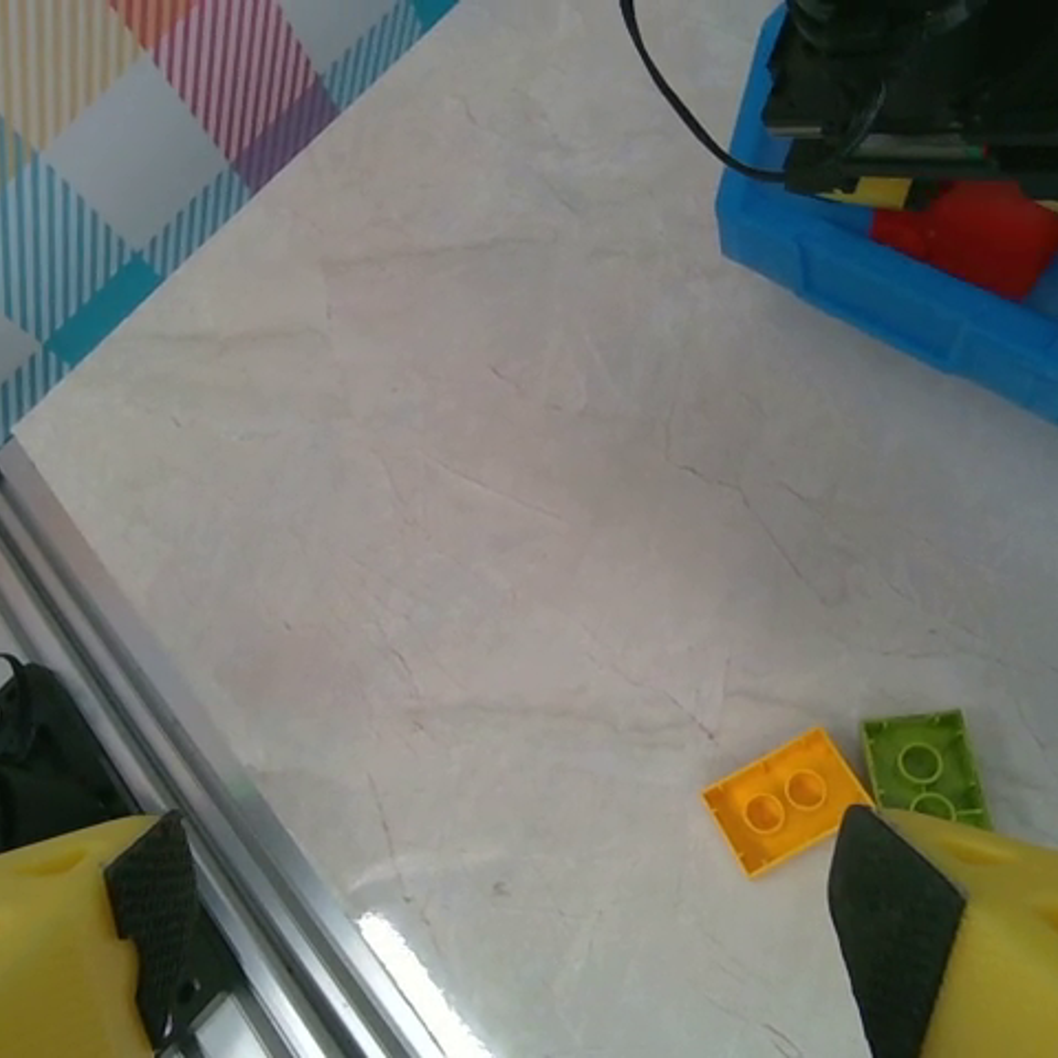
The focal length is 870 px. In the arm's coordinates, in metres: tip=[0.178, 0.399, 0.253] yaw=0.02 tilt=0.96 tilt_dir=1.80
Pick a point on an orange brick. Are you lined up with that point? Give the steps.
Orange brick: at (787, 805)
Spot straight below the gripper: (710, 934)
Offset right in the picture ≈ 0.032 m
Offset up in the picture ≈ 0.037 m
Picture right, in the arm's axes = (cos(yaw), sin(yaw)) = (cos(0.02), sin(0.02)) = (1.000, 0.020)
Picture up, in the arm's axes = (-sin(yaw), cos(yaw)) = (-0.020, 1.000)
Move = offset right × picture right + offset up × picture up = 0.032 × (1.000, 0.020) + 0.037 × (-0.020, 1.000) = (0.031, 0.038) m
Goal = tip + move = (0.178, 0.399) + (0.031, 0.038) = (0.209, 0.437) m
Distance to move = √(0.031² + 0.038²) = 0.049 m
Lined up (within 0.02 m)? 0.049 ≥ 0.02, so no
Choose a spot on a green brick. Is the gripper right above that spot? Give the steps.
Green brick: at (920, 765)
Spot straight below the gripper: (710, 934)
Offset right in the picture ≈ 0.075 m
Offset up in the picture ≈ 0.048 m
Picture right, in the arm's axes = (cos(yaw), sin(yaw)) = (cos(0.02), sin(0.02)) = (1.000, 0.020)
Picture up, in the arm's axes = (-sin(yaw), cos(yaw)) = (-0.020, 1.000)
Move = offset right × picture right + offset up × picture up = 0.075 × (1.000, 0.020) + 0.048 × (-0.020, 1.000) = (0.074, 0.050) m
Goal = tip + move = (0.178, 0.399) + (0.074, 0.050) = (0.252, 0.449) m
Distance to move = √(0.074² + 0.050²) = 0.089 m
Lined up (within 0.02 m)? 0.089 ≥ 0.02, so no
